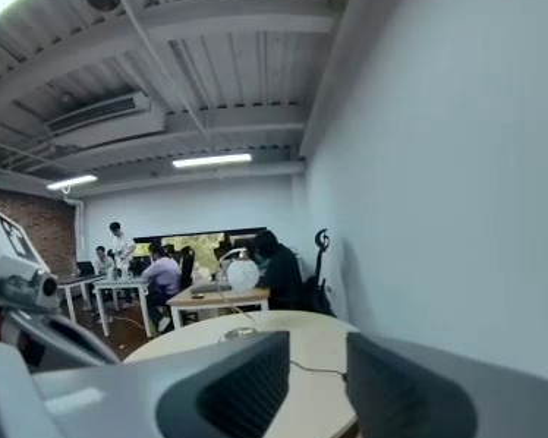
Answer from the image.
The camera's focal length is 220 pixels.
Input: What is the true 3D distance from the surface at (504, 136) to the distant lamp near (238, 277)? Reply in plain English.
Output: Just about 101cm.
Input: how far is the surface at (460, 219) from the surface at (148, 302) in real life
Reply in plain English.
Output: It's about 335cm.
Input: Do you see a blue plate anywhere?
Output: No
